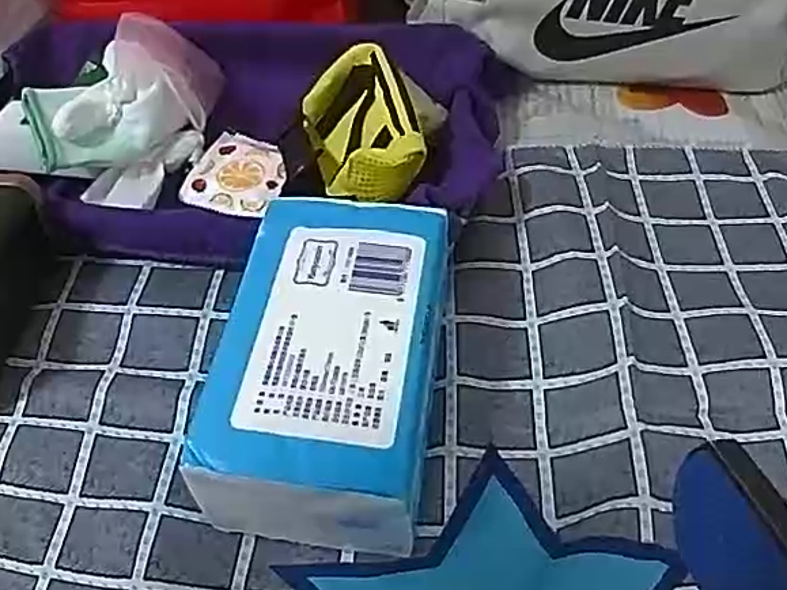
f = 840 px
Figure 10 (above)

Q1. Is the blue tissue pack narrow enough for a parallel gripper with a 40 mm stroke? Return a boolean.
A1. False

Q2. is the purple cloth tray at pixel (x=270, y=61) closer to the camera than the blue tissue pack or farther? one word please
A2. Farther

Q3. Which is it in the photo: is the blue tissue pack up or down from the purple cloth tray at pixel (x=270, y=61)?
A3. Down

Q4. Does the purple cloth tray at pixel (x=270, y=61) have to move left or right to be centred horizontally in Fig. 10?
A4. Right

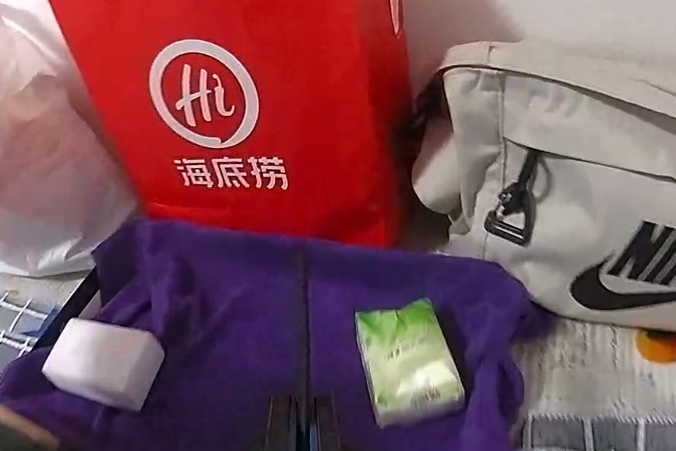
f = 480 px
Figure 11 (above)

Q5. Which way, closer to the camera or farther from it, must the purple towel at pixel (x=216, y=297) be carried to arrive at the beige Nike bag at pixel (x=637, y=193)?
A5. Closer

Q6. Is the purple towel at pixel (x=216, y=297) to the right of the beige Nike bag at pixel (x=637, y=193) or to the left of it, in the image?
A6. Left

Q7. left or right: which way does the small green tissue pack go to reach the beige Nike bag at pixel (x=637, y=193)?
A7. Right

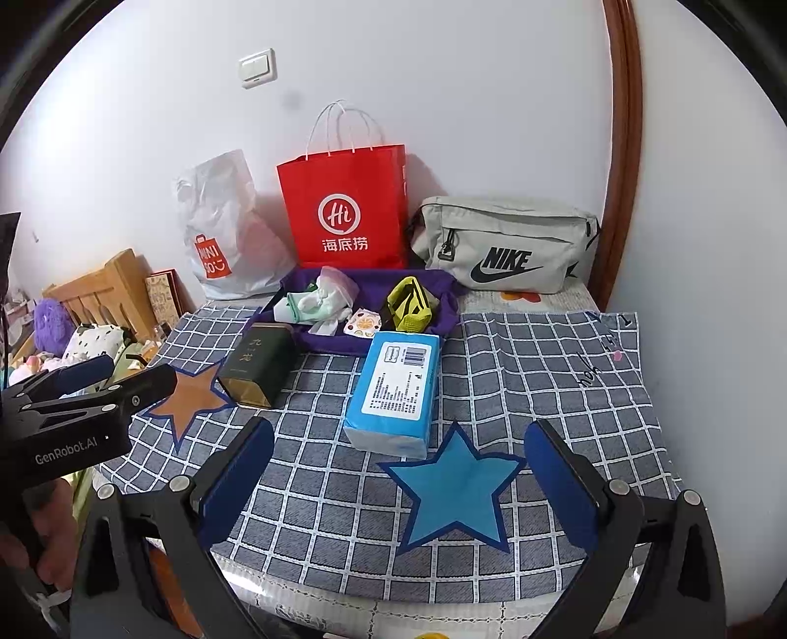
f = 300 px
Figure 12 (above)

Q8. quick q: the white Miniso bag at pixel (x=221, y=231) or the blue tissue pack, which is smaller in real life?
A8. The blue tissue pack

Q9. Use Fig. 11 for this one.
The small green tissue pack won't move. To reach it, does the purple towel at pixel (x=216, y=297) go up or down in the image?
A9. Down

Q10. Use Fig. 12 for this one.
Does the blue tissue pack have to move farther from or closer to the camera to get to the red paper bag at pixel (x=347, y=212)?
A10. Farther

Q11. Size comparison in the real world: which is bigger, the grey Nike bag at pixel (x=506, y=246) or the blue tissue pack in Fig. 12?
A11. The grey Nike bag

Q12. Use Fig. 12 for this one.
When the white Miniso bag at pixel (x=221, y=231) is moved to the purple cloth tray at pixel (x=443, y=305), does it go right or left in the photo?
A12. Right

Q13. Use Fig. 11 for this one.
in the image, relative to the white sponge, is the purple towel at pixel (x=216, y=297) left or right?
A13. Right

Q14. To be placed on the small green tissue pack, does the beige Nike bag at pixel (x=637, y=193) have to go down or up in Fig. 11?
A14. Down

